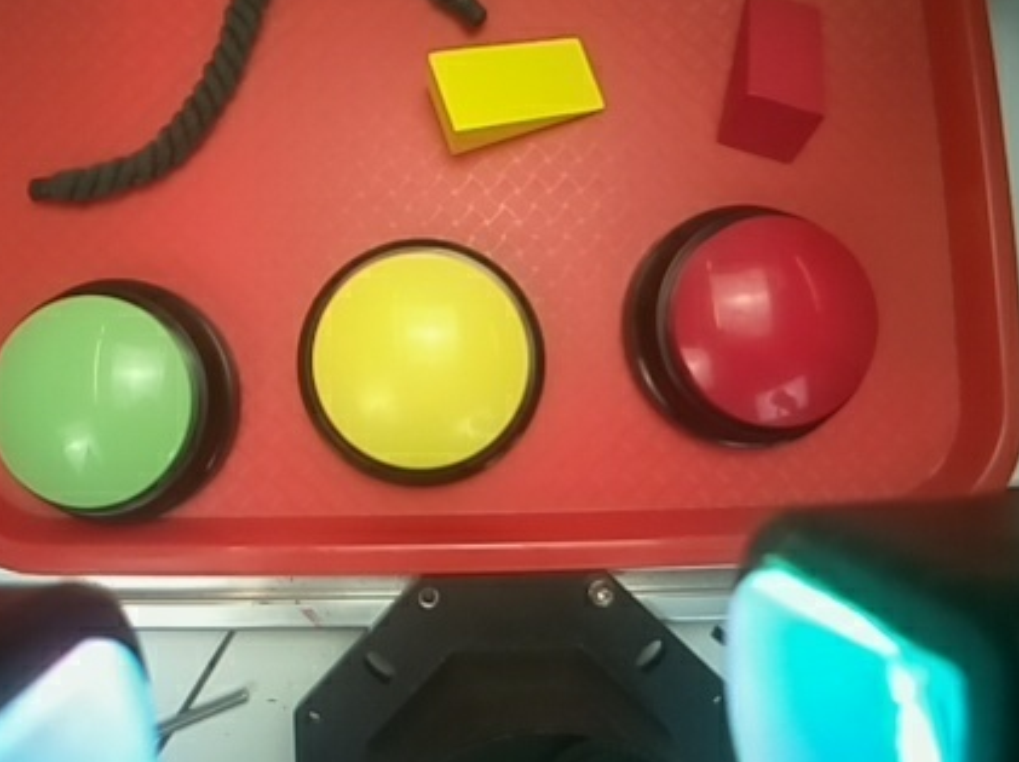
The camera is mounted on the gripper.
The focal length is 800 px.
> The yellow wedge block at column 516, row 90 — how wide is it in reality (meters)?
0.033 m or so.
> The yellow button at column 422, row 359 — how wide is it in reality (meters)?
0.079 m or so.
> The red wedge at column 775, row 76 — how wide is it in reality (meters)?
0.033 m or so.
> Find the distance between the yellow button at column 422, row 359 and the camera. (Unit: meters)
0.258 m, roughly.
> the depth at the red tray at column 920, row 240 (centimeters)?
Maybe 30.1 cm.
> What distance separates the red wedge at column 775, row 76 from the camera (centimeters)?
I'd estimate 28.3 cm.
